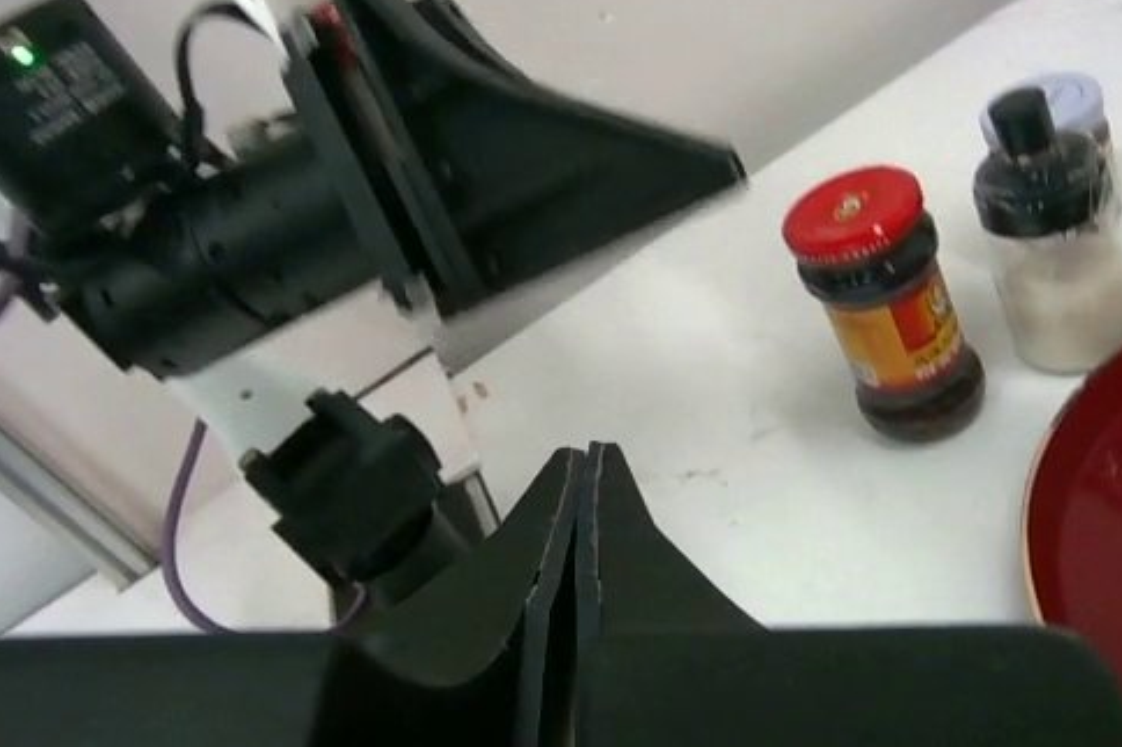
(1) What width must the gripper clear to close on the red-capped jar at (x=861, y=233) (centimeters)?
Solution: Maybe 5.4cm.
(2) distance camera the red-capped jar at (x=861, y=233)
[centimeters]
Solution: It's roughly 40.5cm from the lens.
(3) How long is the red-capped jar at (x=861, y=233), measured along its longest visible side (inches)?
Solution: My estimate is 5.6in.
